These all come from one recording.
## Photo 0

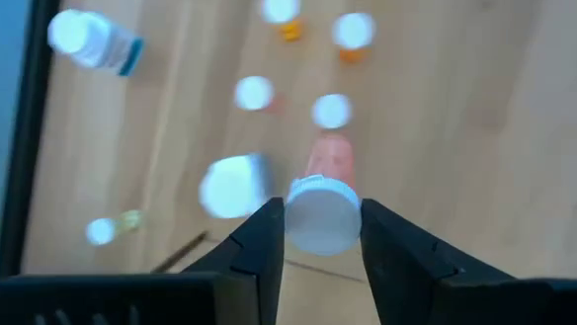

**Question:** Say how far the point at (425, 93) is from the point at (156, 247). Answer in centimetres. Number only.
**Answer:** 35

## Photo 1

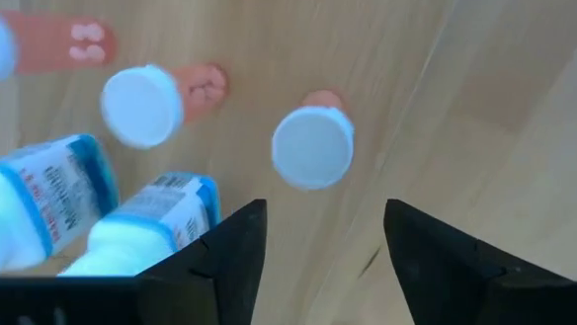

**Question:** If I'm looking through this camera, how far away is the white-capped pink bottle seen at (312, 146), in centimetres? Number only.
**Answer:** 10

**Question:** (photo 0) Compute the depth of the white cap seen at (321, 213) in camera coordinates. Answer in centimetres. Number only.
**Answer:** 10

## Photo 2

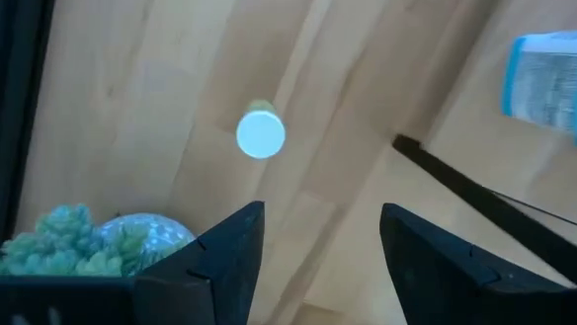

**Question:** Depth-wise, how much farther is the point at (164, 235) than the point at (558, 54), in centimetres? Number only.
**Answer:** 7

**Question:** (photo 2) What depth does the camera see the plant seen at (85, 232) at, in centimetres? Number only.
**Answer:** 17

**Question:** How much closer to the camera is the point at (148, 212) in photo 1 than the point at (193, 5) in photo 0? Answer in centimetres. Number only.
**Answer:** 22

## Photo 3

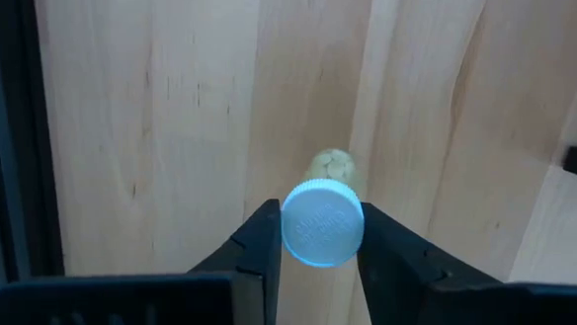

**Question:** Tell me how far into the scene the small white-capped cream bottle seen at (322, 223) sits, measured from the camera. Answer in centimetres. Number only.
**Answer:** 10

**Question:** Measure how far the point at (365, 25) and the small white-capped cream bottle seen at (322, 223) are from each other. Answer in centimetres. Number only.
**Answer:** 9

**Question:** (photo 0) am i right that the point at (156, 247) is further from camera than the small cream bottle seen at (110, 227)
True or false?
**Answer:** True.

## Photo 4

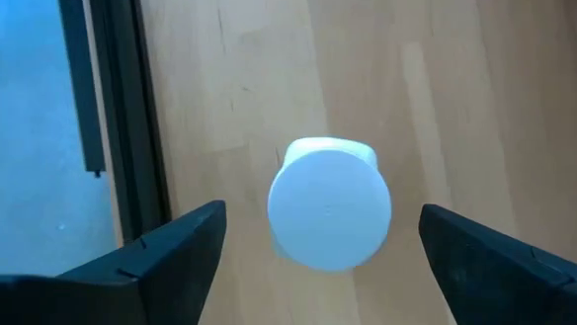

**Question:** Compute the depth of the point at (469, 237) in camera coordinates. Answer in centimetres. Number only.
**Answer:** 8

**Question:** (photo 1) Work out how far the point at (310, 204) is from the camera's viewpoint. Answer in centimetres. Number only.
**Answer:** 18

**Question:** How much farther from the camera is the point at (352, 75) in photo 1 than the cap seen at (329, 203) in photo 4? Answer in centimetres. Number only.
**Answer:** 6

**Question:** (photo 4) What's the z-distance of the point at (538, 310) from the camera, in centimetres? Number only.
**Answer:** 6

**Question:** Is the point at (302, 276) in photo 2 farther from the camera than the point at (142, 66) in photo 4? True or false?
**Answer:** True.

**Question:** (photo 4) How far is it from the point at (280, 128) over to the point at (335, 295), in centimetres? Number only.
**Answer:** 10

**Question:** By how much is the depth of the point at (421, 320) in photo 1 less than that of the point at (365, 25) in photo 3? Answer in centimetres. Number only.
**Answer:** 6

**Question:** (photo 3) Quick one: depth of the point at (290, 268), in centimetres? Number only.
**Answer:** 17

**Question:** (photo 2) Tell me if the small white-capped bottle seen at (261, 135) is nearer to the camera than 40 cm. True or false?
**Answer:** True.

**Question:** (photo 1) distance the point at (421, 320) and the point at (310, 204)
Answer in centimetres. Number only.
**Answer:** 11

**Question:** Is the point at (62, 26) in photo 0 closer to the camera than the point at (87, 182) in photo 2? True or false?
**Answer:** False.

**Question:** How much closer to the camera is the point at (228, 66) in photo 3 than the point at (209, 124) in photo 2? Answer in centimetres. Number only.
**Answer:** 9

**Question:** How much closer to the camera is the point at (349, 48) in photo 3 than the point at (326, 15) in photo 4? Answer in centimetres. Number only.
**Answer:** 5

